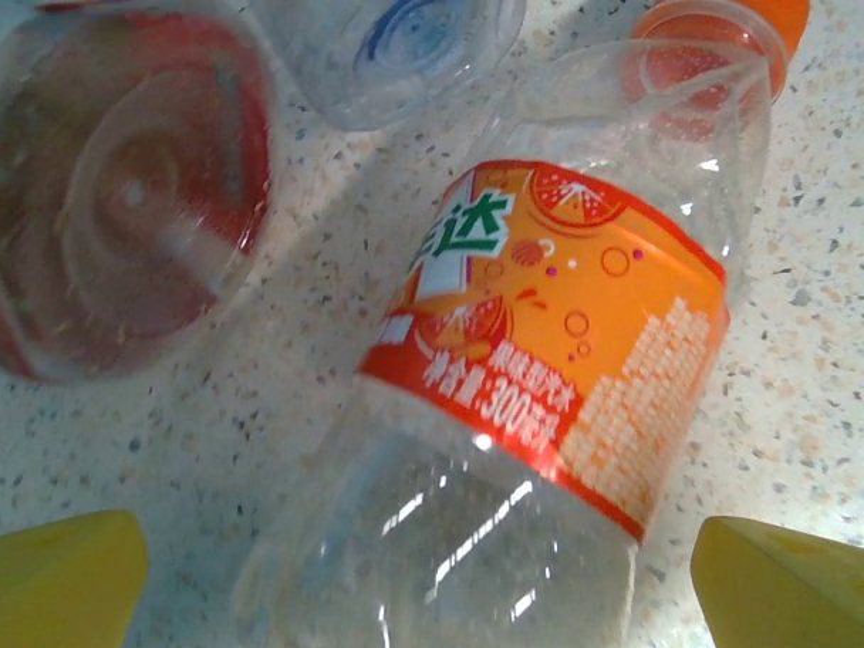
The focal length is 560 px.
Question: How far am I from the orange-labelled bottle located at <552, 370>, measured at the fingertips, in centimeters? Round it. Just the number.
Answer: 4

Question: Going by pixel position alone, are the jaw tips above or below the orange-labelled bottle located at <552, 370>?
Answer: below

